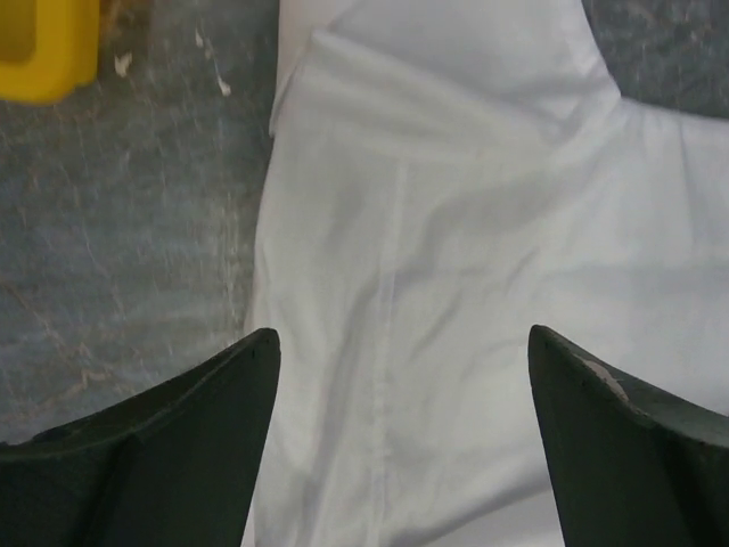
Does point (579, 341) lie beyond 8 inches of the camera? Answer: Yes
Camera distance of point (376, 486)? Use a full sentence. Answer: From the viewpoint of this photo, point (376, 486) is 12.1 inches away.
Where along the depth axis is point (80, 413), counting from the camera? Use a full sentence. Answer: The depth of point (80, 413) is 11.1 inches.
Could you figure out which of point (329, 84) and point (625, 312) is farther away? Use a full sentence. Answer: Of point (329, 84) and point (625, 312), the more remote from the camera is point (625, 312).
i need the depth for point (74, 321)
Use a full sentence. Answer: Point (74, 321) appears at a camera distance of 10.7 inches.
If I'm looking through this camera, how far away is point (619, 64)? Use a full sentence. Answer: Looking through the camera, point (619, 64) is about 10.6 inches away.
